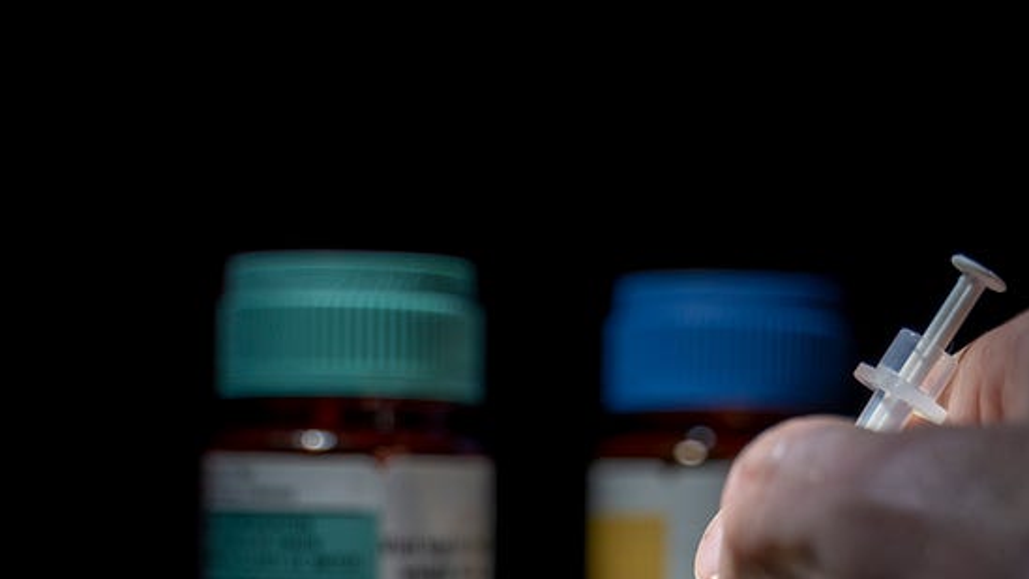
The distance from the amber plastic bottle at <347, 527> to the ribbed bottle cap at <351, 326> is 4 centimetres.
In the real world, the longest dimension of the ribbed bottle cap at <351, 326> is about 5 centimetres.
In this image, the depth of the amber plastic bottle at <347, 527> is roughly 44 centimetres.
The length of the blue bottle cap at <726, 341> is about 5 centimetres.
